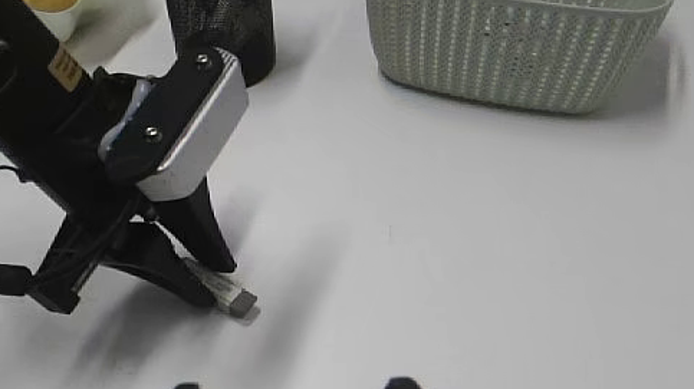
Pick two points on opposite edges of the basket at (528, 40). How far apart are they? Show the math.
True span ≈ 17.0 cm
Opposite edges: (372, 43), (647, 43)
Span in pixels = 647 − 372 = 275 px
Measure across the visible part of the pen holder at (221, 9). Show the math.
True span ≈ 7.0 cm
Opposite edges: (173, 29), (273, 29)
Span in pixels = 273 − 173 = 100 px
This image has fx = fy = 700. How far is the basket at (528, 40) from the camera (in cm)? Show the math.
Depth = focal length × true span / span in pixels = 700 × 17.0 / 275 = 43.3 cm
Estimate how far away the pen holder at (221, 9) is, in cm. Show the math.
Depth = focal length × true span / span in pixels = 700 × 7.0 / 100 = 49.0 cm
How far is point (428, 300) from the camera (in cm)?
39.4
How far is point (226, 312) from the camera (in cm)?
39.3
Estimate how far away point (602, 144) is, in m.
0.465
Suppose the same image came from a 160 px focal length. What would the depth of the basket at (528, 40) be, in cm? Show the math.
Depth = focal length × true span / span in pixels = 160 × 17.0 / 275 = 9.9 cm
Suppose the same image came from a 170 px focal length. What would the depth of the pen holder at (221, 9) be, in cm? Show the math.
Depth = focal length × true span / span in pixels = 170 × 7.0 / 100 = 11.9 cm
